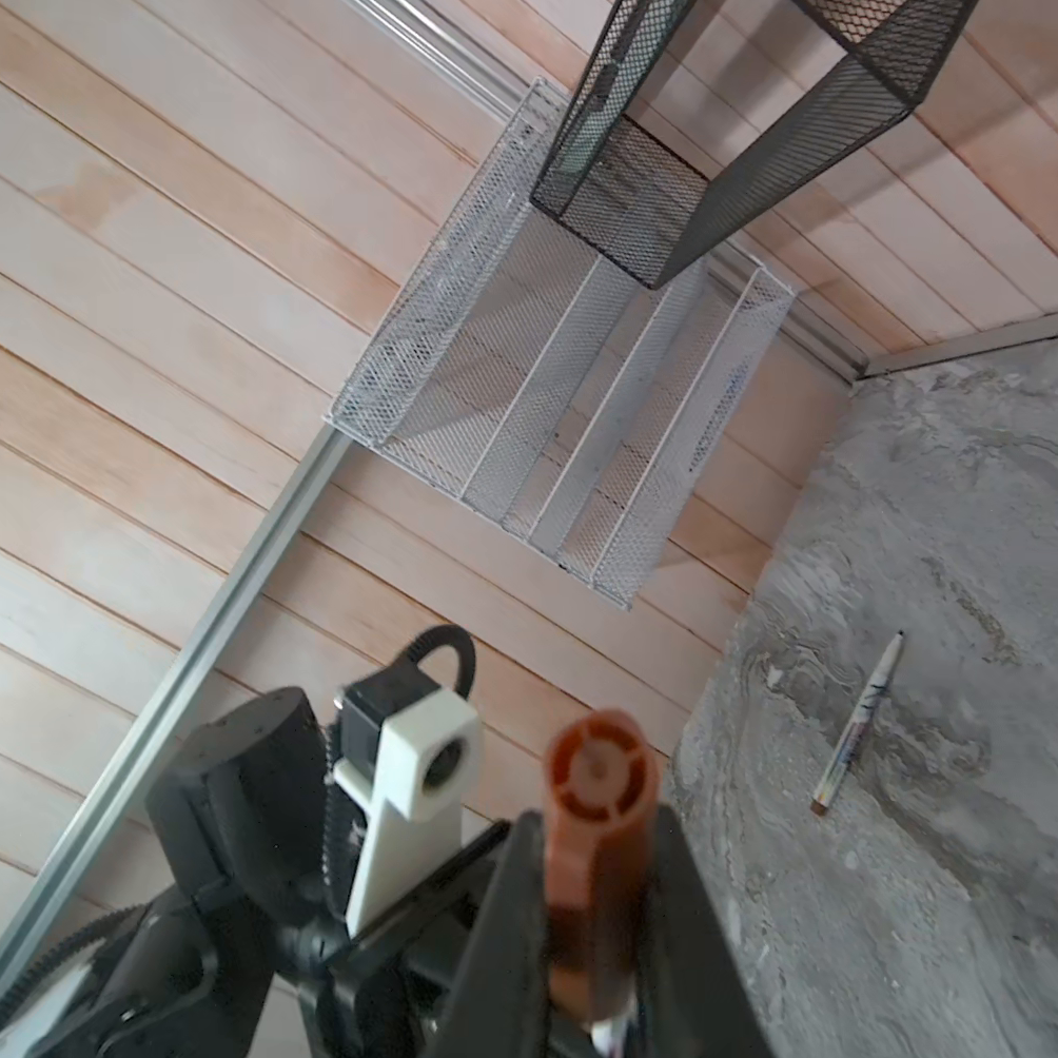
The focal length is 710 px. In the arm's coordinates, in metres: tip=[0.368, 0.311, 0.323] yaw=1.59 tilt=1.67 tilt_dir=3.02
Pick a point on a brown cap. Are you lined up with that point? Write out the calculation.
Brown cap: pixel (599, 756)
Spot straight below the gripper: right of the picture
Offset right in the picture: about 0.021 m, after correcting for the viewing angle (in raw pixels, the point is left of the landing spot)
Offset up in the picture: about -0.013 m
Picture right, in the arm's axes = (cos(yaw), sin(yaw)) = (cos(1.59), sin(1.59)) = (-0.019, 1.000)
Picture up, in the arm's axes = (-sin(yaw), cos(yaw)) = (-1.000, -0.019)
Move = offset right * picture right + offset up * picture up = 0.021 * (-0.019, 1.000) + (-0.013) * (-1.000, -0.019) = (0.013, 0.021) m
Goal = tip + move = (0.368, 0.311) + (0.013, 0.021) = (0.381, 0.332) m
Distance to move = sqrt(0.013^2 + 0.021^2) = 0.025 m
Lined up (within 0.02 m)? 0.025 >= 0.02, so no
